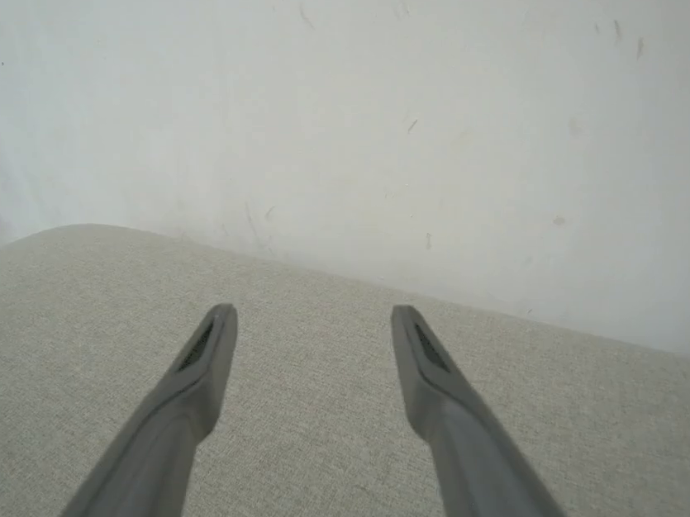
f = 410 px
Between the pale wall at pixel 368,92 and pixel 633,201, how far is it? Answer in a sentence.
Answer: Pixel 633,201 and the pale wall at pixel 368,92 sit about 26.4 cm from each other.
I want to know how far pixel 504,21 is from the camera. Answer in a sentence.
Answer: The depth of pixel 504,21 is 34.4 cm.
What distance separates pixel 165,452 from pixel 502,379? Answer in a sentence.
Answer: The straight-line distance between pixel 165,452 and pixel 502,379 is 25.1 cm.
Say the depth of the pale wall at pixel 368,92. Answer in a sentence.
Answer: The pale wall at pixel 368,92 is at a depth of 42.5 cm.
how much further back is pixel 633,126 compared to pixel 165,452
Answer in a sentence.
Answer: Depth-wise, pixel 633,126 exceeds pixel 165,452 by 27.5 cm.
For pixel 22,114 and pixel 502,379, which is farther from the camera? Answer in a sentence.
Answer: Comparing how far pixel 22,114 and pixel 502,379 are from the camera, the farther is pixel 22,114.
